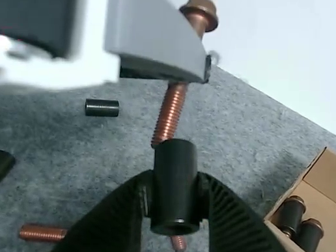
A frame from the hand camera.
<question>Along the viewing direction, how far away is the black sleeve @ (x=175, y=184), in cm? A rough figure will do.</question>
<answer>11 centimetres</answer>
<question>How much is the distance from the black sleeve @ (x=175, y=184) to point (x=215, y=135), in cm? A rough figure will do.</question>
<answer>24 centimetres</answer>
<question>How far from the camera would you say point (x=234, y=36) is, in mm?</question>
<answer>467 millimetres</answer>
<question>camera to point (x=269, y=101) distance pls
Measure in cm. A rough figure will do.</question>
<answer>45 centimetres</answer>
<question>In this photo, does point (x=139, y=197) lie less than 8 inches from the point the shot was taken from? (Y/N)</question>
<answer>Y</answer>
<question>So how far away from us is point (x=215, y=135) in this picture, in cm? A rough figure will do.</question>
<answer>35 centimetres</answer>
